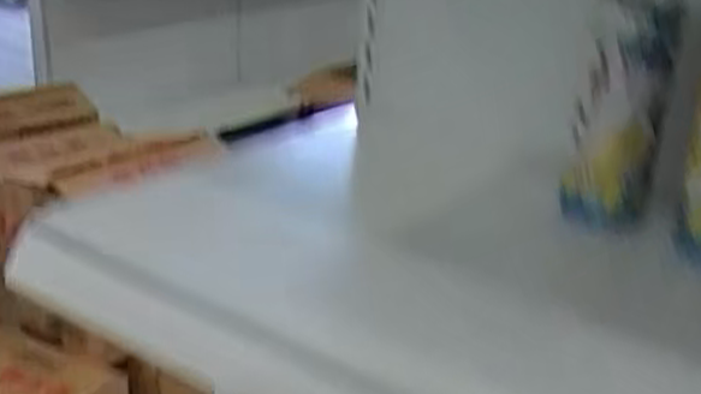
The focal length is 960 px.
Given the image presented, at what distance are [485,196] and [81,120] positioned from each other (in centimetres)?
179.2

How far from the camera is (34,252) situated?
0.496m

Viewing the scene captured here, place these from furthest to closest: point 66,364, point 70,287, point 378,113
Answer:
point 66,364 → point 378,113 → point 70,287

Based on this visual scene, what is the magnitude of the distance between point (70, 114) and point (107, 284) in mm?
1890

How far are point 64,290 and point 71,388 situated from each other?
125.8 cm

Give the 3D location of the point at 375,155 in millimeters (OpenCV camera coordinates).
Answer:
(20, -33, 760)

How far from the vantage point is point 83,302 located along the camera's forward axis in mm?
484

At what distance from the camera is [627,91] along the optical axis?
20.52 inches

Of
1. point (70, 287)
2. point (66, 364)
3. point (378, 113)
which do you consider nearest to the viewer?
point (70, 287)

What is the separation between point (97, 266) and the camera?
1.564 feet

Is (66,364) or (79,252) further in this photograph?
(66,364)

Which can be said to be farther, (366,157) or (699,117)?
(366,157)

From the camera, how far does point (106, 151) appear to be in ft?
7.157

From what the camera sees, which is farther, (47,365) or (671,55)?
(47,365)

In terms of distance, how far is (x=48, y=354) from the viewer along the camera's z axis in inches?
69.51

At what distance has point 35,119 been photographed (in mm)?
2302

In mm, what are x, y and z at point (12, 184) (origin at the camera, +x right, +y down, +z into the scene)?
(-678, -24, 1999)

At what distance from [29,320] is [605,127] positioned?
1.629m

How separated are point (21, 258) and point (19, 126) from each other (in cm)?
190.0

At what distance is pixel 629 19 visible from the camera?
1.661 ft

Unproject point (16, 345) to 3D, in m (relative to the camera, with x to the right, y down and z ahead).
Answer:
(-0.605, 0.271, 1.793)

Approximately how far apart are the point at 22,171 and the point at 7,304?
1.050ft

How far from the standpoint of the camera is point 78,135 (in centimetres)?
213.6
